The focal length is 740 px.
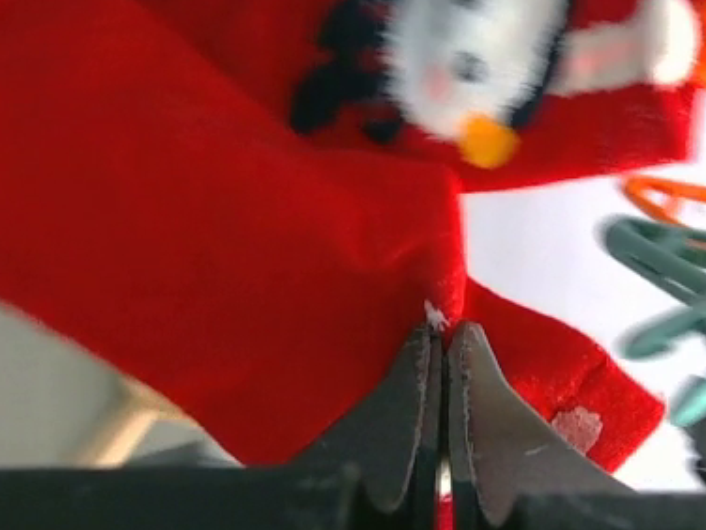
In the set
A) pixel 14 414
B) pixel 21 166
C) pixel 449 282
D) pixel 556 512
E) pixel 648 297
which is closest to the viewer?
pixel 556 512

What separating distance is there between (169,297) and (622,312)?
60.4 centimetres

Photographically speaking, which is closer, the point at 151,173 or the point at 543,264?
the point at 151,173

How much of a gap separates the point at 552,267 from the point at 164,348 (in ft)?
1.96

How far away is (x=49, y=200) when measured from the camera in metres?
0.17

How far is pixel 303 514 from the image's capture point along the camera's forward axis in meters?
0.03

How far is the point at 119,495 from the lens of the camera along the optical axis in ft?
0.12

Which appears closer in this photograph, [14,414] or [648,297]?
[14,414]

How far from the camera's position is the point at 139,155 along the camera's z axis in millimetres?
167

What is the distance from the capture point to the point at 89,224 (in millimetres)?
166

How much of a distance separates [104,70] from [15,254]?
4.6cm

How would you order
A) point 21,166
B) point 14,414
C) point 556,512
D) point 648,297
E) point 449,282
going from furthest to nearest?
point 648,297
point 14,414
point 21,166
point 449,282
point 556,512

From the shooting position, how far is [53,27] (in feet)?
0.59

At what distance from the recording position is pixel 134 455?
25.21 inches

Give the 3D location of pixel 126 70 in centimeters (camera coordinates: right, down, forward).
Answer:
(-5.2, -4.5, 17.4)

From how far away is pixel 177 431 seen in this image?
69.7 cm

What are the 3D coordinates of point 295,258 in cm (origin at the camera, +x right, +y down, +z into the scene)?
(-1.2, -0.1, 15.6)

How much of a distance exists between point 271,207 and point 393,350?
0.132 ft

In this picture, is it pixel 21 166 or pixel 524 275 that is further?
pixel 524 275

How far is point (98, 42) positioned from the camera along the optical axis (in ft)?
0.58

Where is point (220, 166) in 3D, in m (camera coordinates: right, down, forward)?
(-0.028, -0.022, 0.163)

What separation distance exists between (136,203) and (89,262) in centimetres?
1.6

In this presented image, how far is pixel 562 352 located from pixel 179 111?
3.91 inches
